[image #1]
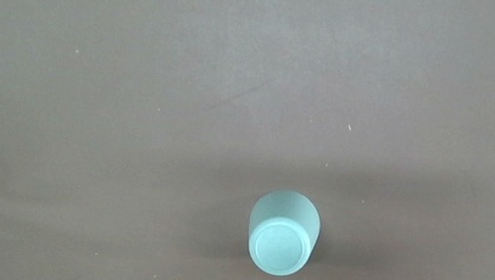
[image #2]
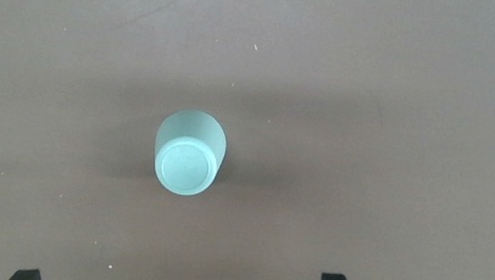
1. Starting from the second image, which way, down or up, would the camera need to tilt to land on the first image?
up
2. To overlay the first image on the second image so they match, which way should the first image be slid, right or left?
left
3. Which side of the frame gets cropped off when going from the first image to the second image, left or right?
left
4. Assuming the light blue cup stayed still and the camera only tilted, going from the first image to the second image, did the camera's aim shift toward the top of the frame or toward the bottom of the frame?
toward the bottom of the frame
